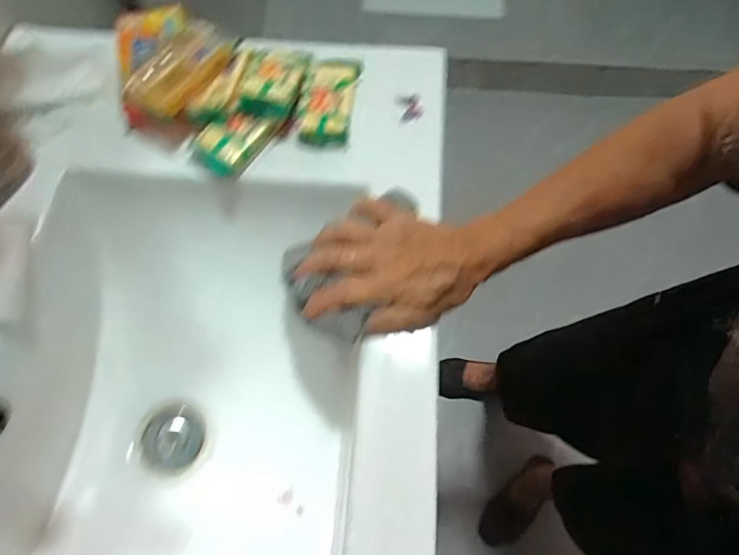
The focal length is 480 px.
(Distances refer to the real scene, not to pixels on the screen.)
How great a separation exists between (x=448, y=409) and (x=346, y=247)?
869 mm

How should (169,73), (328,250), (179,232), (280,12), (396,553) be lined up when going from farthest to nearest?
1. (280,12)
2. (179,232)
3. (169,73)
4. (328,250)
5. (396,553)

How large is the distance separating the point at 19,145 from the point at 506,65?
1.244 metres

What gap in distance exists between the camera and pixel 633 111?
1444mm

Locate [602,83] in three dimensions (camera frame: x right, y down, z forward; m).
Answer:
(0.669, -0.556, 1.387)

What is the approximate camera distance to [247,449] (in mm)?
508

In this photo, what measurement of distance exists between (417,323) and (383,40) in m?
1.383

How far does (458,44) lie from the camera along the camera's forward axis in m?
1.572

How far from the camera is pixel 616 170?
1.079ft

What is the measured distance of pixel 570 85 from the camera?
1.397 metres

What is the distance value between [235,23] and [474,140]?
78.0 centimetres

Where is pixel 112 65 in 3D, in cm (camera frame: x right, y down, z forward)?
(-25.8, -21.2, 48.5)

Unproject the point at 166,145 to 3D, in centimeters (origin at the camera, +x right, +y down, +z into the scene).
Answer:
(-19.7, -12.7, 46.8)

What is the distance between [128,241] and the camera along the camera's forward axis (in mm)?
482

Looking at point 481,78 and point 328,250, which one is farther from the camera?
point 481,78

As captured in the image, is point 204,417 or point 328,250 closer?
point 328,250

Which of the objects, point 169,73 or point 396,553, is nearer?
point 396,553

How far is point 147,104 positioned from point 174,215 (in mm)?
106

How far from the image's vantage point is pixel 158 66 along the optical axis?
444 millimetres

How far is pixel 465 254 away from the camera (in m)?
0.375

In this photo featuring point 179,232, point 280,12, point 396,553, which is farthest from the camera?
point 280,12

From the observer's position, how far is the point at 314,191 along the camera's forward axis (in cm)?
45.6

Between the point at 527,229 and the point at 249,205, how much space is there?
26.2cm
